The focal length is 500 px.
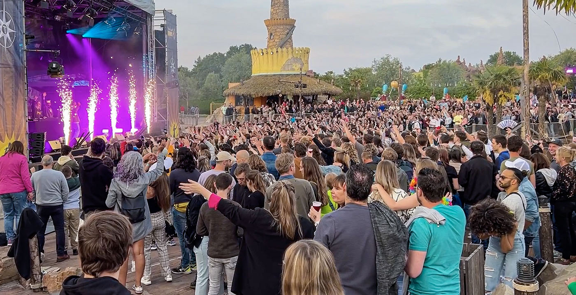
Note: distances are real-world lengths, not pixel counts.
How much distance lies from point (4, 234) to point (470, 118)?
17964 mm

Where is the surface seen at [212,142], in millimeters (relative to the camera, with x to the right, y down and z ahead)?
(-1699, -106, 11156)

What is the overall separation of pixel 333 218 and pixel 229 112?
27.6m

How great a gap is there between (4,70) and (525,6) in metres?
15.2

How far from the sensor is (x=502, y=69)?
18688 mm

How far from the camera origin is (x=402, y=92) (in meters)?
44.5

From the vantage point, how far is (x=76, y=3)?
15570 mm

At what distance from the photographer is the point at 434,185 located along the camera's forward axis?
312 cm

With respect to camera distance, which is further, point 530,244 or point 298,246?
point 530,244

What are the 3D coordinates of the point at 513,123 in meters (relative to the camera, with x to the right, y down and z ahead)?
(5.42, -0.59, 11.91)

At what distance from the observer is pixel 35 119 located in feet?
53.4

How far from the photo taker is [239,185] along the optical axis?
4.62m

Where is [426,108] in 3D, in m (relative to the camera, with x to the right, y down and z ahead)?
(7.05, -1.98, 25.25)

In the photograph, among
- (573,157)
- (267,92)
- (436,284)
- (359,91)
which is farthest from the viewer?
(359,91)

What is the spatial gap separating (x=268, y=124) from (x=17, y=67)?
932 cm

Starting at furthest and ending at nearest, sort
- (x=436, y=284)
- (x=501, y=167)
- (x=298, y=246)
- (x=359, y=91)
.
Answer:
1. (x=359, y=91)
2. (x=501, y=167)
3. (x=436, y=284)
4. (x=298, y=246)

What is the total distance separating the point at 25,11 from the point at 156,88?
5.93 m

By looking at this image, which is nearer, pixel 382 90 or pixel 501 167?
pixel 501 167

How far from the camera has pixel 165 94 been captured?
20812mm

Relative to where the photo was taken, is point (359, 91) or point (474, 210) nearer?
point (474, 210)

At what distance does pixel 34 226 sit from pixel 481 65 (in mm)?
72600

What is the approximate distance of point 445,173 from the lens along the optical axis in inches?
212

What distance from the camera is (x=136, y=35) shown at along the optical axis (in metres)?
19.5
